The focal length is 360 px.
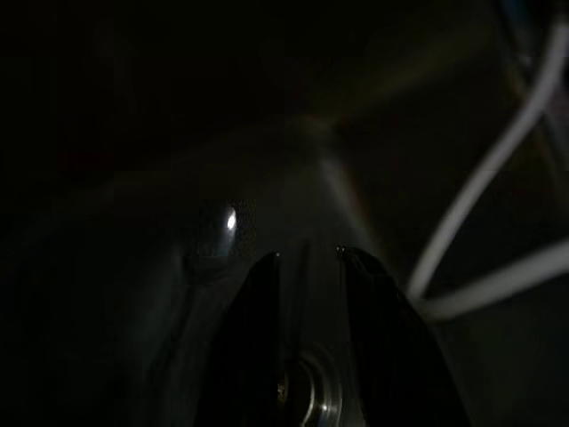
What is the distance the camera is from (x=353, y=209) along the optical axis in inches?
14.83

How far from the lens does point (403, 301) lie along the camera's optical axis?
0.082 meters

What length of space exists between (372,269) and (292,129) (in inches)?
10.06

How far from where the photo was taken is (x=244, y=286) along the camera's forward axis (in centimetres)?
8.5

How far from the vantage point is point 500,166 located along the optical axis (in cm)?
28.6

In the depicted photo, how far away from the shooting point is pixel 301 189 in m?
0.366

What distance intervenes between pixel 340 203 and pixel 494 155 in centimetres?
14.5

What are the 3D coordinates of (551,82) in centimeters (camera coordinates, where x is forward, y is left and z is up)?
(24.8, -18.4, 8.6)

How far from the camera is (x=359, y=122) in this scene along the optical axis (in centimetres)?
33.5

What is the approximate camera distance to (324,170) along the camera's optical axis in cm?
37.2

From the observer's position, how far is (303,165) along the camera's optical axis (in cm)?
37.0

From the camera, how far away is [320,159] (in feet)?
1.207

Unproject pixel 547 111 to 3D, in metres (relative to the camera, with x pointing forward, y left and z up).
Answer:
(0.257, -0.187, 0.068)

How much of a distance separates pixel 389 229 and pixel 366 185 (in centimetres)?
5.1

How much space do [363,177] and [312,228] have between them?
74 millimetres

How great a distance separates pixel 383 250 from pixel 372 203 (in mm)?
51

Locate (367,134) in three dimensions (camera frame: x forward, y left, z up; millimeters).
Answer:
(345, -79, 70)
